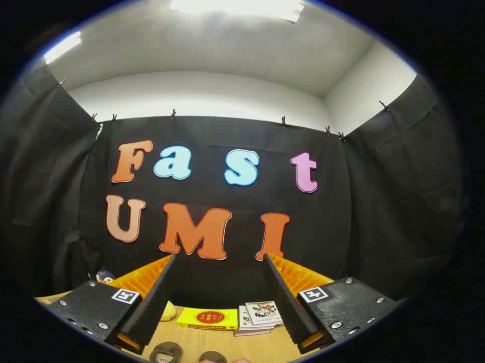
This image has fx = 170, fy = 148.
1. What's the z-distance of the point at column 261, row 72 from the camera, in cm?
186.2 cm
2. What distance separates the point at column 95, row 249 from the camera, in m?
0.697 m
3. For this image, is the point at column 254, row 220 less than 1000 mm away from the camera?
yes
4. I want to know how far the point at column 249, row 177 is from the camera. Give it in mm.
916 mm
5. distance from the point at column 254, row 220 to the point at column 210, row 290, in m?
0.497 m
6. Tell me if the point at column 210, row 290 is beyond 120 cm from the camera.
no
